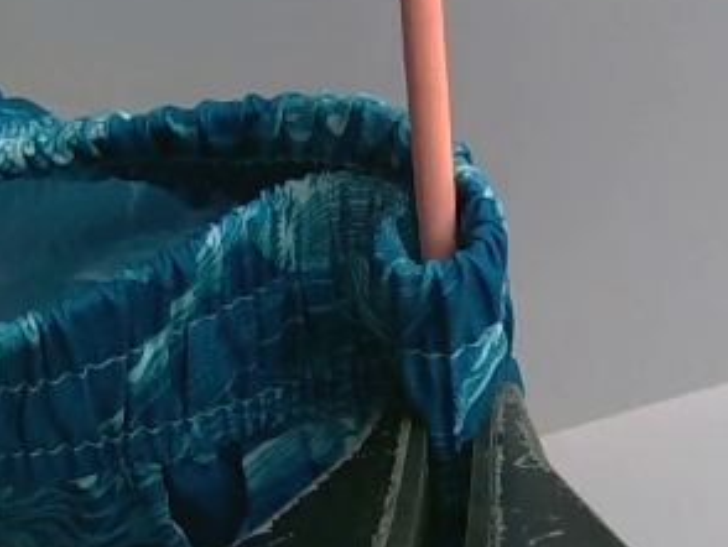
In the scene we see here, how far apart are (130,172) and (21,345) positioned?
36 millimetres

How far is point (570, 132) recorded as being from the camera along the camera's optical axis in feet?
2.342

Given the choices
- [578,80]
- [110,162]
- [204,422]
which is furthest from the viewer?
[578,80]

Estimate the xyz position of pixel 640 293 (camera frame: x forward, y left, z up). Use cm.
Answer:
(84.6, -24.7, -1.8)

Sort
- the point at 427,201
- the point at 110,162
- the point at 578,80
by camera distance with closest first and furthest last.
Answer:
the point at 427,201
the point at 110,162
the point at 578,80

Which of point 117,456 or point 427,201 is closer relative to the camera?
point 427,201

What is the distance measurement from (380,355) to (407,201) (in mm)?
21

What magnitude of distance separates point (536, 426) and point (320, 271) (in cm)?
90.5

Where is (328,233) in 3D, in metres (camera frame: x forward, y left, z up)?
(0.140, 0.005, 0.006)

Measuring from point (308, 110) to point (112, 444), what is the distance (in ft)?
0.186

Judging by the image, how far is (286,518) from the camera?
9.1 cm

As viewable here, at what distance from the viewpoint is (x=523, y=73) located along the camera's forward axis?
676mm

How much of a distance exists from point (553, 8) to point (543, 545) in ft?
1.966

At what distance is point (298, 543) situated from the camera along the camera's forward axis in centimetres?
8.5

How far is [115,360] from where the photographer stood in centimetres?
14.6

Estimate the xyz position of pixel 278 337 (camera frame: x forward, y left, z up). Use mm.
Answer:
(144, 12, -9)

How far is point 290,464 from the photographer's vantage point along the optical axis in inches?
5.81

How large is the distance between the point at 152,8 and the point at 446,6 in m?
0.192

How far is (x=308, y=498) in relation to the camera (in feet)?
0.315

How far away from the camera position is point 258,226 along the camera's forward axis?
0.466 feet

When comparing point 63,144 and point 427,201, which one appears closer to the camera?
point 427,201

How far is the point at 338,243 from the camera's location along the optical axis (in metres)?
0.139

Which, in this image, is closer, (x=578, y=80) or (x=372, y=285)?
(x=372, y=285)
